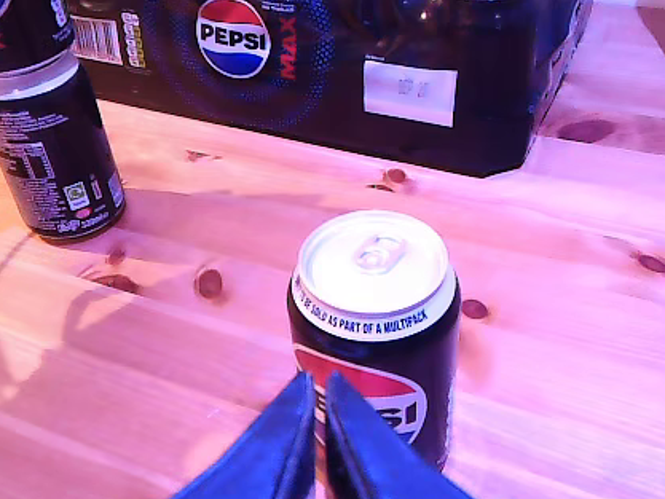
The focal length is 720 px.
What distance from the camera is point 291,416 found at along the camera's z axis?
0.11m

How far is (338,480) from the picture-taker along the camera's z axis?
10.6cm

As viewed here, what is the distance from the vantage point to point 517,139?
471 mm

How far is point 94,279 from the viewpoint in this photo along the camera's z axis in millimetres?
429

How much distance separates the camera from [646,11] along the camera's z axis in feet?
2.12

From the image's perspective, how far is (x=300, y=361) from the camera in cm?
27.0

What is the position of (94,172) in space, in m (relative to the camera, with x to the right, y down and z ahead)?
(-0.144, -0.046, 0.433)

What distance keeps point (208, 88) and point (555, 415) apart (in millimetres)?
337

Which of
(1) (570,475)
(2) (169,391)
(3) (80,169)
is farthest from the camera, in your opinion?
(3) (80,169)

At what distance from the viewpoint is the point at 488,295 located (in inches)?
15.76

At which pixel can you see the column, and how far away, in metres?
(43,96), 0.389 metres

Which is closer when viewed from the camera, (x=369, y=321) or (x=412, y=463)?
(x=412, y=463)

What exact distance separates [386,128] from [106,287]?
8.24 inches

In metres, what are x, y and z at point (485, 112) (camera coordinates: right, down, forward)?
(0.095, -0.085, 0.452)

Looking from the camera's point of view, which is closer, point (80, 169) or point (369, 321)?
point (369, 321)

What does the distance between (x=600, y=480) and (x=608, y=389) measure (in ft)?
0.17

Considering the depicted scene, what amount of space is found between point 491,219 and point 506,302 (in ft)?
0.23

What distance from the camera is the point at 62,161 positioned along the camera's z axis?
16.36 inches
